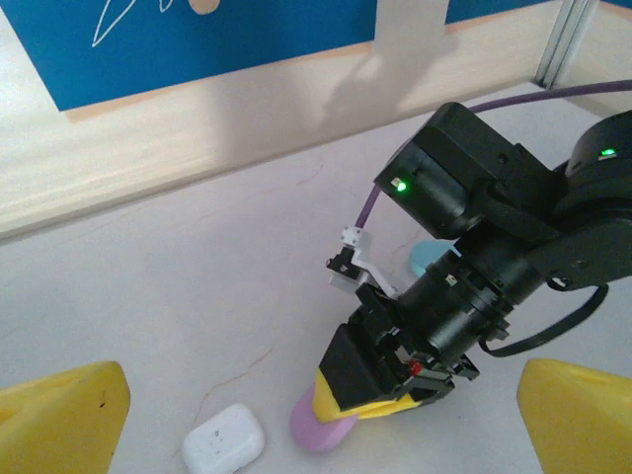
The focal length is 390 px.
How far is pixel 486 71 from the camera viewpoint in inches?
27.18

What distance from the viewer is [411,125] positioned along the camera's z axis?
0.63 meters

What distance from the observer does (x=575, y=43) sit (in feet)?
2.28

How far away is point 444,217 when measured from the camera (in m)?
0.23

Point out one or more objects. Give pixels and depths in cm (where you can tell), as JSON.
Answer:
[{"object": "closed white case", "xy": [224, 437], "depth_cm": 29.4}, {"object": "teal case", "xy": [431, 259]}]

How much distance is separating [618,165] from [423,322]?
0.444 ft

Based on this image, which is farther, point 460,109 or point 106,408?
point 460,109

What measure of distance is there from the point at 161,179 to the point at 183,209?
7.7cm

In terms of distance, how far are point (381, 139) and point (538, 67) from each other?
0.40m

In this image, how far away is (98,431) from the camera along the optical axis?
82 millimetres

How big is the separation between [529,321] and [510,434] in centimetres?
11.5

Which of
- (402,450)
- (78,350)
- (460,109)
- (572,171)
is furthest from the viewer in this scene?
(78,350)

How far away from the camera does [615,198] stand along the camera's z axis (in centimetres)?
17.7

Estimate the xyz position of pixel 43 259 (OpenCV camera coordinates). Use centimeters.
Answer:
(-32.4, 2.9, 45.7)

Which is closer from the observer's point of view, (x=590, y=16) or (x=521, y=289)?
(x=521, y=289)

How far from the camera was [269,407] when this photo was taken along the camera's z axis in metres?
0.33

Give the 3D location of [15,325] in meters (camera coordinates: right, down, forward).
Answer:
(-0.309, 0.093, 0.394)

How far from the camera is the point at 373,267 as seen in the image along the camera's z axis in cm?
29.9
